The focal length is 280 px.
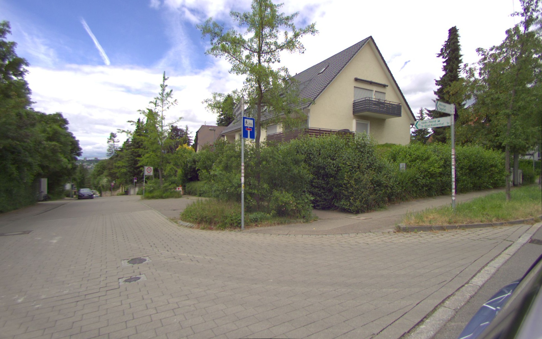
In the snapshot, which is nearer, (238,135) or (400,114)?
(400,114)

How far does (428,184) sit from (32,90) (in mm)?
27157

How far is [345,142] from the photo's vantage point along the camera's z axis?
41.7ft

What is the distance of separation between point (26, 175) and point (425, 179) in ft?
80.4

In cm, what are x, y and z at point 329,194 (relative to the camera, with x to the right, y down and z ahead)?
(260, 114, 1171)

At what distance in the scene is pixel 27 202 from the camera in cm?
2143

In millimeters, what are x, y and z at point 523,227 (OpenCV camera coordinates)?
(6342, 1454, 6944)

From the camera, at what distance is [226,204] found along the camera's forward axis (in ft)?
28.9

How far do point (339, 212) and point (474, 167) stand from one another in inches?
441

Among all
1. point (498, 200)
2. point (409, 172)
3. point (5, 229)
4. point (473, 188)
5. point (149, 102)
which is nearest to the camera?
point (498, 200)

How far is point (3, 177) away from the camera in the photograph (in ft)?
48.7

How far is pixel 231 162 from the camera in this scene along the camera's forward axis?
10001 mm

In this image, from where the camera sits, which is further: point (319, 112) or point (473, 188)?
point (319, 112)

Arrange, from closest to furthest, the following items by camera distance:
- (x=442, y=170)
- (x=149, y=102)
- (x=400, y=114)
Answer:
(x=442, y=170)
(x=400, y=114)
(x=149, y=102)

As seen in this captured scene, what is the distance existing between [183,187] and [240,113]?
30160 mm

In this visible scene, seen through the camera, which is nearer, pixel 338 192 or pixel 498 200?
pixel 498 200

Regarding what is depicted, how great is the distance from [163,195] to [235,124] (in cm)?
2148

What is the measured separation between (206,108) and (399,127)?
69.3ft

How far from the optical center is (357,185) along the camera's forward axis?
10.3m

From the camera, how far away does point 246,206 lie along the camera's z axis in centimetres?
881

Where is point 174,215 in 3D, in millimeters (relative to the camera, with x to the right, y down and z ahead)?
(-3816, 1935, 11575)

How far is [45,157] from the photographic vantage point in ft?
71.4

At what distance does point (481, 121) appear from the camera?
82.1 feet
